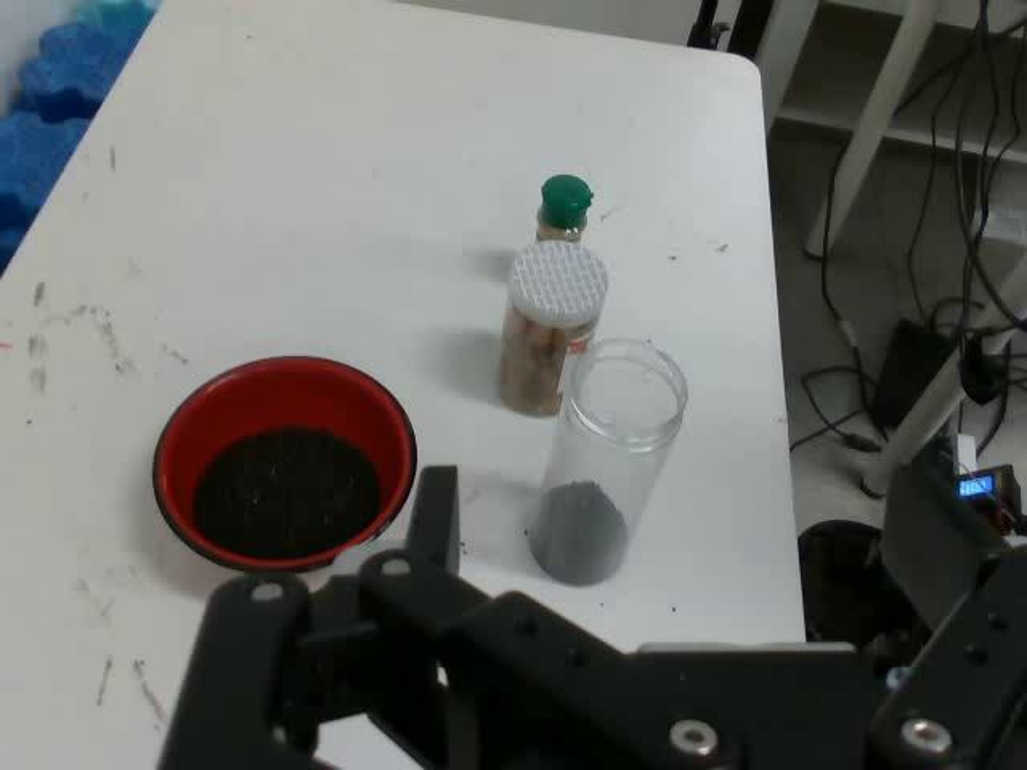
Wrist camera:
(1) Give the white-lidded jar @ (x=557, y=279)'s coordinates in the camera frame, in cm, with axes x right, y down, z forward.
Solution: [2.8, -6.7, 62.4]
